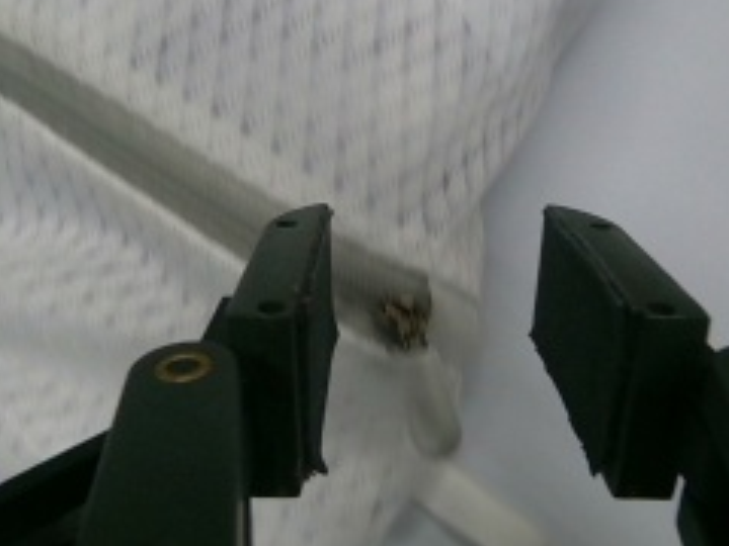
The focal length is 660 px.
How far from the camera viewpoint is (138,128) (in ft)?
0.443

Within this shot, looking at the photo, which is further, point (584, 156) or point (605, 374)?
point (584, 156)

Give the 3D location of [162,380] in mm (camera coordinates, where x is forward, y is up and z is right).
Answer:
(70, -11, -21)

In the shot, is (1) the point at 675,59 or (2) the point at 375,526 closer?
(2) the point at 375,526

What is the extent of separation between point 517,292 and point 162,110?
9.2cm

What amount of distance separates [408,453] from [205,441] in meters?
0.084

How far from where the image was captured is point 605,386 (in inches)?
3.18

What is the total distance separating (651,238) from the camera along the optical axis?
166 millimetres

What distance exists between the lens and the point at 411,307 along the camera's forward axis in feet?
0.425

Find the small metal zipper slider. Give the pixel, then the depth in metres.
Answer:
[402,323], 0.130 metres

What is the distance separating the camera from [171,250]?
14.1 centimetres

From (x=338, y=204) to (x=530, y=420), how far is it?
0.220 feet

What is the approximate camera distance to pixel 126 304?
138 mm

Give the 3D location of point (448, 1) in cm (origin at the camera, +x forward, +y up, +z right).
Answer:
(13.1, 5.5, 1.7)

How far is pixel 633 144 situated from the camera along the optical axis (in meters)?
0.176

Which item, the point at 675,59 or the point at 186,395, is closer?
the point at 186,395

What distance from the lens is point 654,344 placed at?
7.4 cm

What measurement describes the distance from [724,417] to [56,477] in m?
0.068
